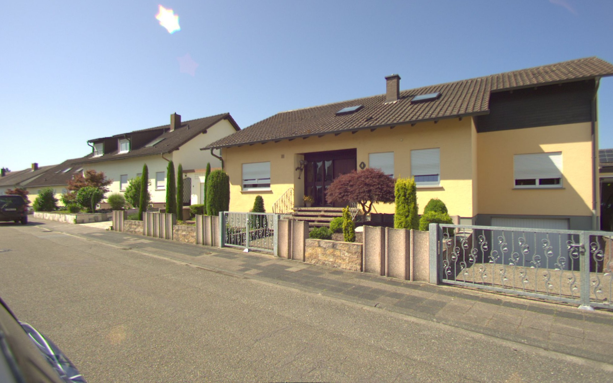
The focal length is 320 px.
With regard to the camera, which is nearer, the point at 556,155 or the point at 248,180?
the point at 556,155

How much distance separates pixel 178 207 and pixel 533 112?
1666cm

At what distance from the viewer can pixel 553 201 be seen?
11.6 meters

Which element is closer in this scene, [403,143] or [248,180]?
[403,143]

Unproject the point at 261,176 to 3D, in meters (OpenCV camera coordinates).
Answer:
(-1.92, -0.66, 15.02)

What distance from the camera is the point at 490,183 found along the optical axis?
498 inches

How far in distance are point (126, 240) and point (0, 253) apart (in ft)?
10.6

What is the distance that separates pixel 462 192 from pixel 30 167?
70301 millimetres

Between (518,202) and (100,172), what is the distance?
1256 inches

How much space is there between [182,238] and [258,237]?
271 cm

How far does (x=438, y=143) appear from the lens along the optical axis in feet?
35.5

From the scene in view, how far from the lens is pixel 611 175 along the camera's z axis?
12.9 meters

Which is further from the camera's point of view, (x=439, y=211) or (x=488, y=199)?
(x=488, y=199)

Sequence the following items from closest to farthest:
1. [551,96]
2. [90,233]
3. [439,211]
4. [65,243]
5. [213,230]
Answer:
[439,211] → [213,230] → [65,243] → [551,96] → [90,233]

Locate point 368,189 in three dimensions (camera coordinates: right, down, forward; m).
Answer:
(1.95, -0.02, 9.29)

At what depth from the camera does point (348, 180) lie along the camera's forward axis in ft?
31.8

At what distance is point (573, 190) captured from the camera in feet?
37.1

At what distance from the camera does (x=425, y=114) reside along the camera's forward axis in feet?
33.3

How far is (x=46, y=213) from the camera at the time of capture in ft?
77.2

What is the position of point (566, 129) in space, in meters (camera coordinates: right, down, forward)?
(9.50, -2.13, 11.44)

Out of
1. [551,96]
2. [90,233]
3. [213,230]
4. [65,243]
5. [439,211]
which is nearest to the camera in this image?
[439,211]

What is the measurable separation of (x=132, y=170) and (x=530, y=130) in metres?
27.0

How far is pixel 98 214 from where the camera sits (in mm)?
20079
